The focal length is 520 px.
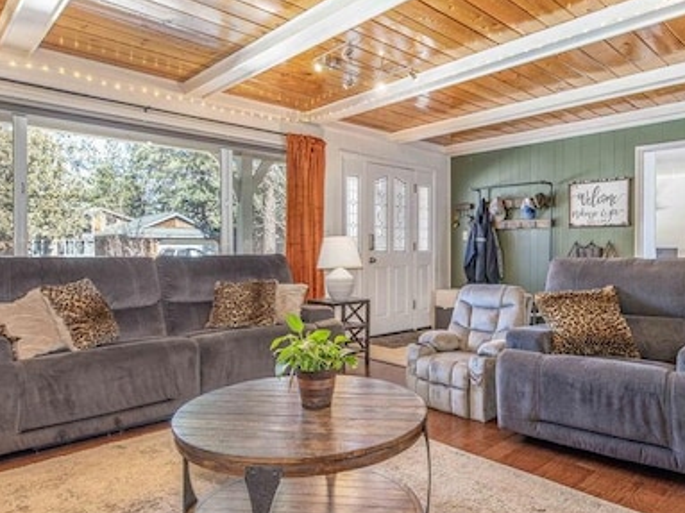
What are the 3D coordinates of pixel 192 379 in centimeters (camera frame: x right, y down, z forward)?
(-91, 76, 327)

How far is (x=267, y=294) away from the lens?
3.92 meters

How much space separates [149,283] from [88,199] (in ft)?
2.96

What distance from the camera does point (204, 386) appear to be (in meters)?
3.35

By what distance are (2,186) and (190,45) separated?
5.31ft

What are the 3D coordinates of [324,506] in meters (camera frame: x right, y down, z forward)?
(-0.06, 0.96, 1.98)

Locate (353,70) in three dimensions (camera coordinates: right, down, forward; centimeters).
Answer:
(9, -143, 399)

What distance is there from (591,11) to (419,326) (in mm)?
4297

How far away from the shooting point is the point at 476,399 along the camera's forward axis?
3091mm

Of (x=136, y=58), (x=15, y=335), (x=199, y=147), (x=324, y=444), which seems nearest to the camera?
(x=324, y=444)

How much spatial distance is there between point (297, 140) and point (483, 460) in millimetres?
3546

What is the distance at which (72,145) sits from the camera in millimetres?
4042

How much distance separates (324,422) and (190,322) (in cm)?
231

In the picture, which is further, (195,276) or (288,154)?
(288,154)

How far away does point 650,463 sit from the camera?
227 cm

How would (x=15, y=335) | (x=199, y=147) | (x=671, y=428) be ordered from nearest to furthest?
(x=671, y=428), (x=15, y=335), (x=199, y=147)

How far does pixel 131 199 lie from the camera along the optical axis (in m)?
4.31

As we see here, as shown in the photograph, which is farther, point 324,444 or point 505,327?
point 505,327

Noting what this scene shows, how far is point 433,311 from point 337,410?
15.9 ft

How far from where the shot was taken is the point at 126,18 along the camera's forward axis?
125 inches

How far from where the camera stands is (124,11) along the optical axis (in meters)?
3.09

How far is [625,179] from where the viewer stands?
5.03m

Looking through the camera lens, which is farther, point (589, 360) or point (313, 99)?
point (313, 99)
